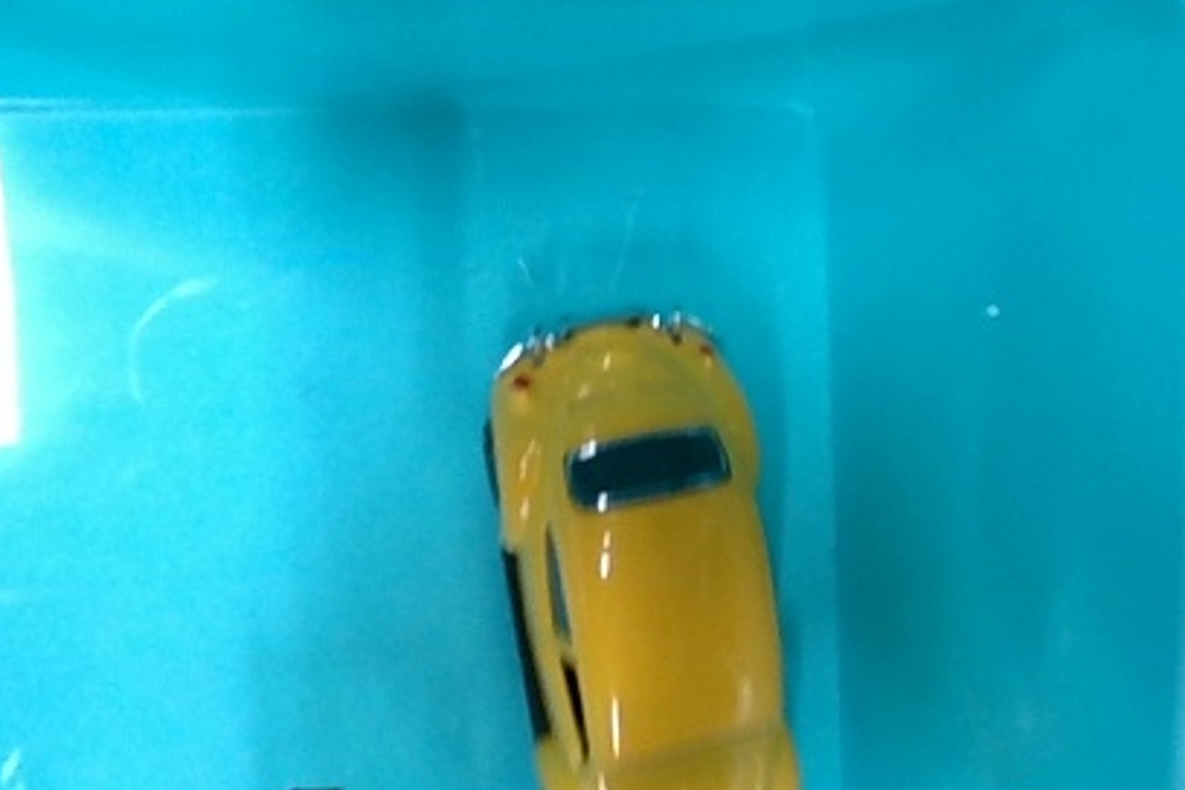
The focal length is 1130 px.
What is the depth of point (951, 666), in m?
0.193
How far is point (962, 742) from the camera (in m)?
0.192
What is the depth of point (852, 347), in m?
0.211
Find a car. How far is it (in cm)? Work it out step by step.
Position in the image: (643, 608)
Endpoints: (520, 624), (774, 592)
Size in pixels = sqrt((774 - 520)**2 + (624 - 592)**2) = 256 px
Real size ~ 4.5 cm
Distance from the camera = focal length * real size / size in pixels = 1130 * 4.5 / 256 = 19.9 cm
